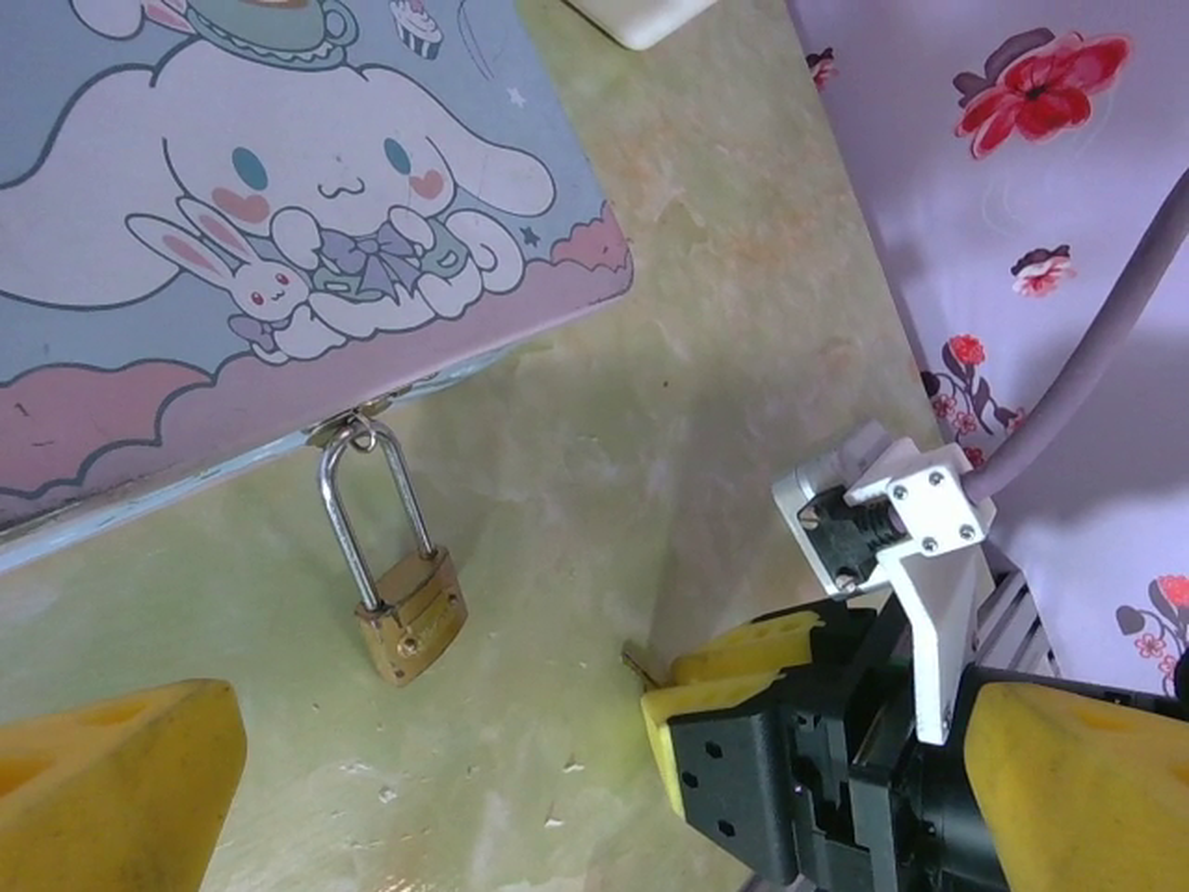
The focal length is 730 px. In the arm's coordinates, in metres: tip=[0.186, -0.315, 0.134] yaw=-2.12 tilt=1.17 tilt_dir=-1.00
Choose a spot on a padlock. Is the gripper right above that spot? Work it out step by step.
Padlock: at (411, 614)
Going straight down, the gripper lands at: (242, 728)
Gap right in the image ≈ 0.028 m
Gap up in the image ≈ 0.029 m
Image right, in the arm's axes = (cos(yaw), sin(yaw)) = (cos(-2.12), sin(-2.12)) = (-0.522, -0.853)
Image up, in the arm's axes = (-sin(yaw), cos(yaw)) = (0.853, -0.522)
Move = gap right · image right + gap up · image up = 0.028 · (-0.522, -0.853) + 0.029 · (0.853, -0.522) = (0.010, -0.039) m
Goal = tip + move = (0.186, -0.315) + (0.010, -0.039) = (0.196, -0.354) m
Distance to move = √(0.010² + (-0.039)²) = 0.040 m
Lined up (within 0.02 m)? 0.040 ≥ 0.02, so no
